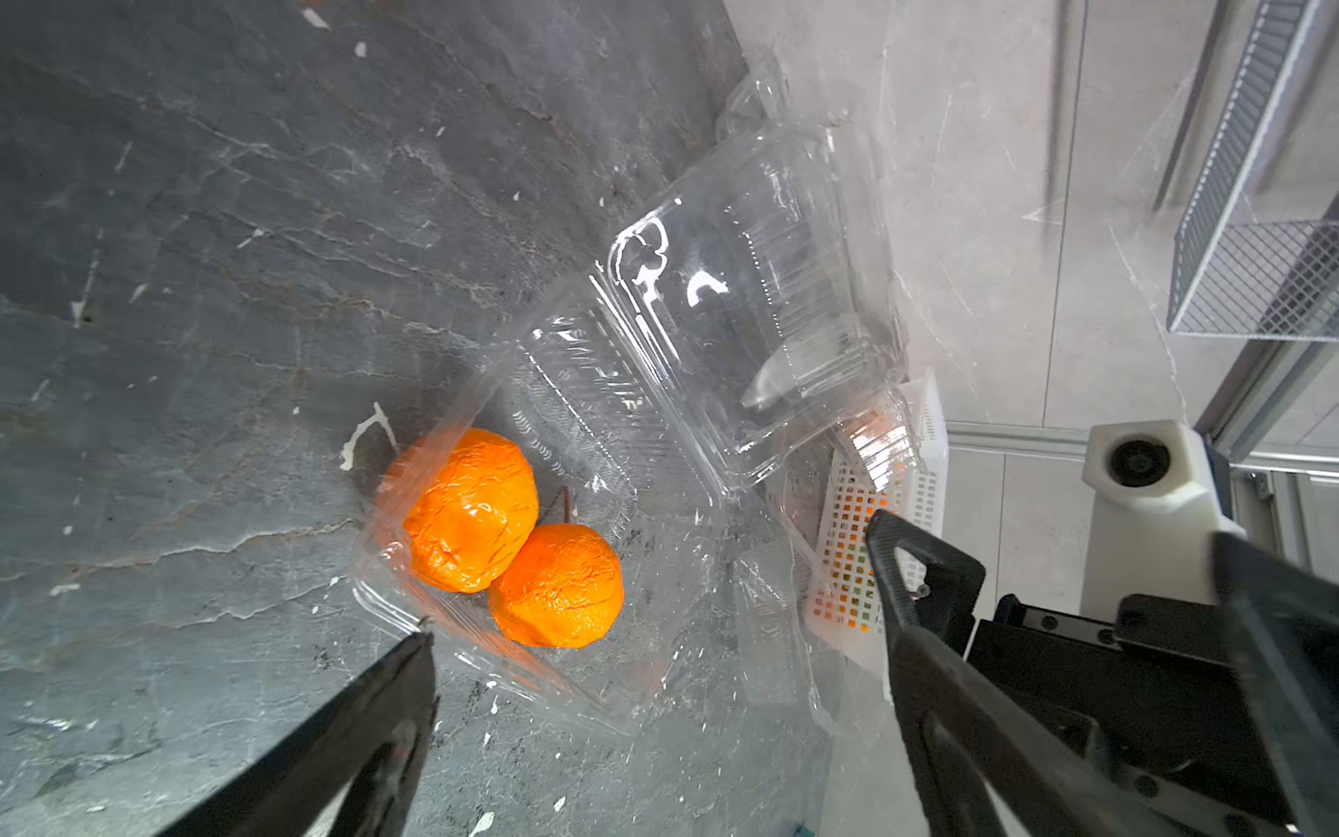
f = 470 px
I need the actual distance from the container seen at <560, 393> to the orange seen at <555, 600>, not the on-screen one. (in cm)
About 10.1 cm apart.
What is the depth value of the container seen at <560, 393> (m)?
The container seen at <560, 393> sits about 0.250 m away.
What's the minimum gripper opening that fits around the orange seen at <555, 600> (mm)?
50 mm
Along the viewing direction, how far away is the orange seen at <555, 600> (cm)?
Its depth is about 18.7 cm.
